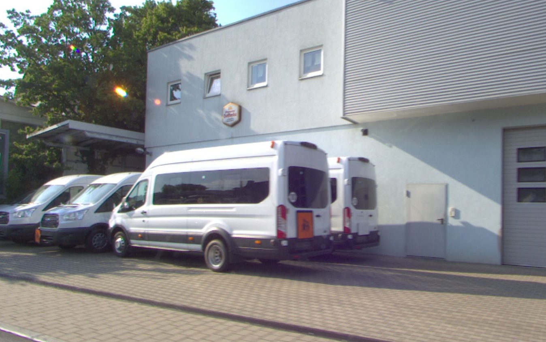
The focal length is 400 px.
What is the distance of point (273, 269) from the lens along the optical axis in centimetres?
912

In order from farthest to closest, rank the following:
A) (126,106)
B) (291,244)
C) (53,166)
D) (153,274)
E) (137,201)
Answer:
1. (126,106)
2. (53,166)
3. (137,201)
4. (153,274)
5. (291,244)

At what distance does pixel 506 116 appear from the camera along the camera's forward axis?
392 inches

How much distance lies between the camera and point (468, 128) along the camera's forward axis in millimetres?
10527

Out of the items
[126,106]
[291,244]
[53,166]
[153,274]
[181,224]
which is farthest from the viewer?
[126,106]

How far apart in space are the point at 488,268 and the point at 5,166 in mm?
19100

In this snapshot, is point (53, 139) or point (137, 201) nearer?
point (137, 201)

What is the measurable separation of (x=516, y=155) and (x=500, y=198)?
46.2 inches

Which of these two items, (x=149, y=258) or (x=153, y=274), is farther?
(x=149, y=258)

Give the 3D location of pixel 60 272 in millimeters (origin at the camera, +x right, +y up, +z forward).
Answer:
(-4391, -2053, 8654)

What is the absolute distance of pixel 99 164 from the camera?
20955 mm

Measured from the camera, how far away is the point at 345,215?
32.5ft

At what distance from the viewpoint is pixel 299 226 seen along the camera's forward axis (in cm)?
780

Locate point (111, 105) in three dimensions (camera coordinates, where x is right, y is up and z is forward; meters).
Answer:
(-7.57, 2.95, 19.94)

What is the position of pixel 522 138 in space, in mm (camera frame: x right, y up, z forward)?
(6527, 838, 9904)

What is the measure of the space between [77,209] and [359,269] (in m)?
8.07

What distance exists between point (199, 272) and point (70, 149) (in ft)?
48.0

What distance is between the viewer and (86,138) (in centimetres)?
1996

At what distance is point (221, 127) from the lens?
54.2 feet

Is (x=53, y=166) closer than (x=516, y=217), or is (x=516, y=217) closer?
(x=516, y=217)

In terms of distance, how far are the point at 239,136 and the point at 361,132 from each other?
17.2 feet

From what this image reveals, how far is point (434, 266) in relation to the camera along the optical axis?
32.1 feet

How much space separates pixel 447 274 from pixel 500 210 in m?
2.78
